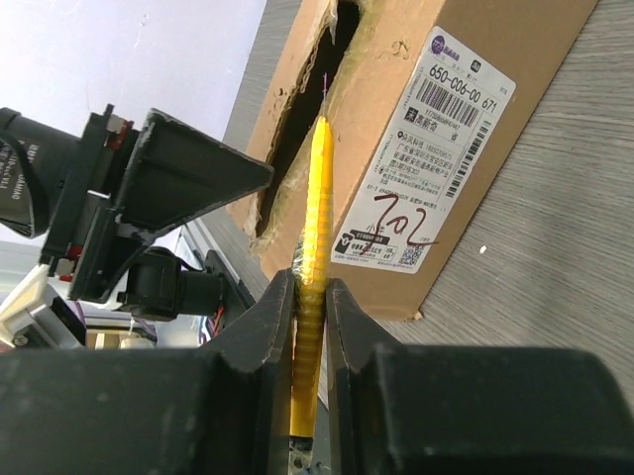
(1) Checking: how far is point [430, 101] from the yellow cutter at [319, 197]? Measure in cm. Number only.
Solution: 10.3
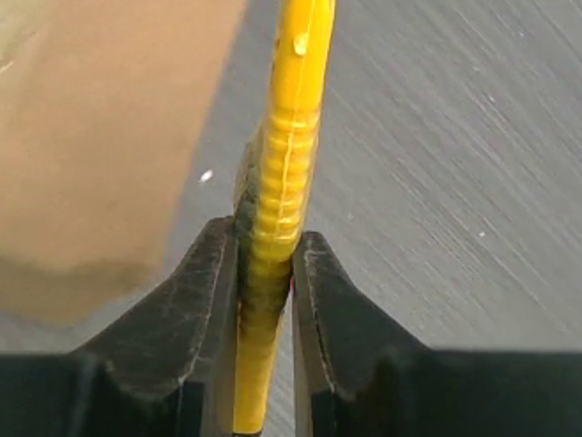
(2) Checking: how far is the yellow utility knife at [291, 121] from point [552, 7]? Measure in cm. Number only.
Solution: 44.5
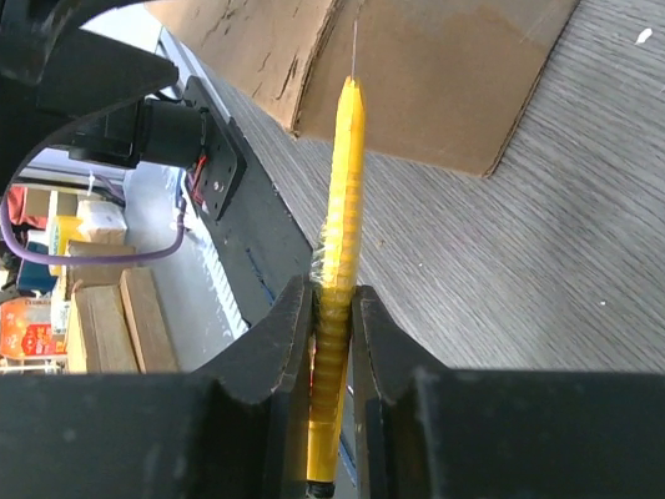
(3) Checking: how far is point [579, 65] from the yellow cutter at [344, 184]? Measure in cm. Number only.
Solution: 12.4
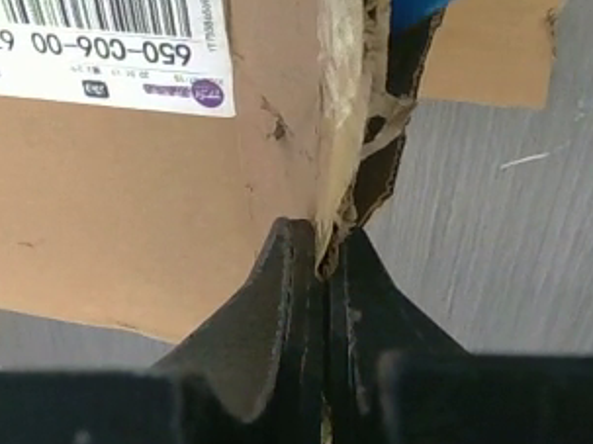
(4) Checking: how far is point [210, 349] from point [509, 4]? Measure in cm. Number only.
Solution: 26.7
